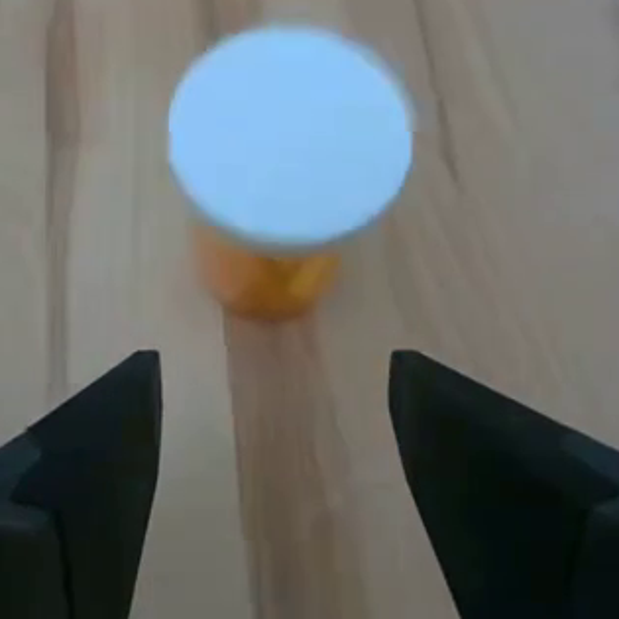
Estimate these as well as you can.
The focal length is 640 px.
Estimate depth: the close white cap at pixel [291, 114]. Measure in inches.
about 4.6 inches

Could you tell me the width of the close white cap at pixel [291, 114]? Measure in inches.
about 1.7 inches

